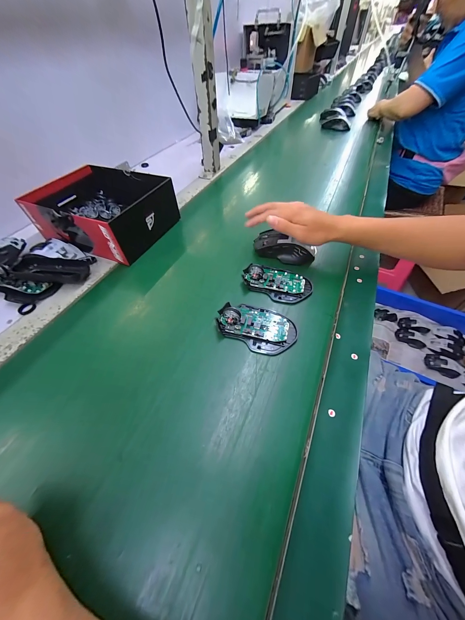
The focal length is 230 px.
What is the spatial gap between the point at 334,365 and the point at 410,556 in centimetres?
26.1

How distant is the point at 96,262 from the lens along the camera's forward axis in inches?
17.35

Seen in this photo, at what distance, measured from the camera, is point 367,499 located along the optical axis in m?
0.336

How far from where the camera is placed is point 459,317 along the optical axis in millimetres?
903

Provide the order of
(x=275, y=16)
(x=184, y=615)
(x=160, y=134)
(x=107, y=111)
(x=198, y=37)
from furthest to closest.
(x=275, y=16)
(x=160, y=134)
(x=107, y=111)
(x=198, y=37)
(x=184, y=615)

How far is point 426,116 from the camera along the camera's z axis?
30.55 inches

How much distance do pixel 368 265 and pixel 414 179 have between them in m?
0.833

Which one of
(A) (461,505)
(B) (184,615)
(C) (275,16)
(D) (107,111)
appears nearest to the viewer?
(B) (184,615)

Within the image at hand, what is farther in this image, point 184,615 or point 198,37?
point 198,37

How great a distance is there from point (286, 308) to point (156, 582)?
32.3 cm

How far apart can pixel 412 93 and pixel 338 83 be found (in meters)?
1.666

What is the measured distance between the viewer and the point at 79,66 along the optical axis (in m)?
0.535

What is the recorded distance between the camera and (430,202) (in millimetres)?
1062

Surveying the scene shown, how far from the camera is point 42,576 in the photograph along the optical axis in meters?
0.167

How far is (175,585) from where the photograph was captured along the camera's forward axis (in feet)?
0.600

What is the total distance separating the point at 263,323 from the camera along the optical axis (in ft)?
1.092

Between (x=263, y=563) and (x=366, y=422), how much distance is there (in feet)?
0.968

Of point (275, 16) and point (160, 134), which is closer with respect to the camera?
point (160, 134)

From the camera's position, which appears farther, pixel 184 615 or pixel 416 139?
pixel 416 139

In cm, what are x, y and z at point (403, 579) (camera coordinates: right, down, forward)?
(21.9, 34.7, 29.0)

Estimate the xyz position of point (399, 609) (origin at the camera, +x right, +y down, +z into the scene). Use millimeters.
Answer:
(209, 374, 281)

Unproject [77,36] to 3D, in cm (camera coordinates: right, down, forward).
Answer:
(-33.5, -59.4, 49.0)

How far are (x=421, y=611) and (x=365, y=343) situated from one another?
331 mm
